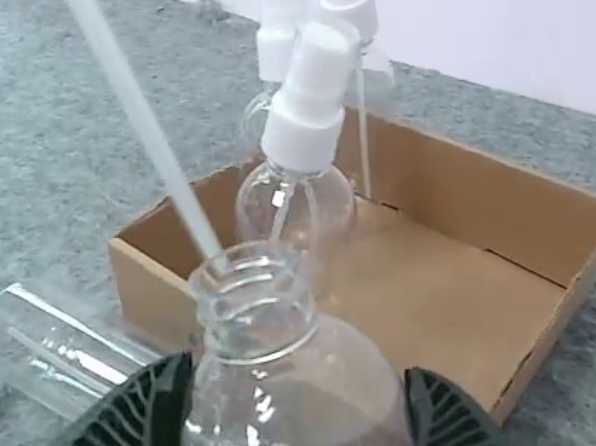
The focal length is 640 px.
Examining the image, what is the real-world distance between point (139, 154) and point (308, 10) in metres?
0.191

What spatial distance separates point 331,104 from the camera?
0.190 m

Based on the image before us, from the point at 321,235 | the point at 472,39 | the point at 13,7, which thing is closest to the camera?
the point at 321,235

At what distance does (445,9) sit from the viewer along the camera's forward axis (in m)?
0.463

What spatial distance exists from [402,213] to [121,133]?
0.191 meters

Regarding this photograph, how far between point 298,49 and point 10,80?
1.165ft

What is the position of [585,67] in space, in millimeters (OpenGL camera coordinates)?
(189, 102, -430)

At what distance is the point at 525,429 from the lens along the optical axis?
249 mm

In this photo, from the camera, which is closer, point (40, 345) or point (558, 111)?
point (40, 345)

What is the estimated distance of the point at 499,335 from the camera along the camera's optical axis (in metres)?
0.282

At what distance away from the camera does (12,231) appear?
1.117 ft

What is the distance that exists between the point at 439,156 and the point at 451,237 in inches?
1.77

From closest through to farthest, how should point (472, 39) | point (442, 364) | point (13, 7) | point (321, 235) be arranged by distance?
1. point (321, 235)
2. point (442, 364)
3. point (472, 39)
4. point (13, 7)

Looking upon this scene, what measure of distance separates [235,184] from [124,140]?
123mm

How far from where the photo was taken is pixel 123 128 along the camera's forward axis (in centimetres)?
42.0

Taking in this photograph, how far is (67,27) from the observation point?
537 millimetres

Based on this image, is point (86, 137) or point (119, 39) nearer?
point (86, 137)

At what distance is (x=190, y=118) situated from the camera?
433 millimetres

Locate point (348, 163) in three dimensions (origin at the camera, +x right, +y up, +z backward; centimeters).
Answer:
(2.7, 3.2, -34.5)

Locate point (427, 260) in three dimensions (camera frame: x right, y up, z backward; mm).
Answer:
(64, -18, -320)

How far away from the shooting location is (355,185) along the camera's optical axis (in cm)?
35.3

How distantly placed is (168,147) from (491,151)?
20.0 centimetres

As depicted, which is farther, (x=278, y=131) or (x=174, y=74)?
(x=174, y=74)
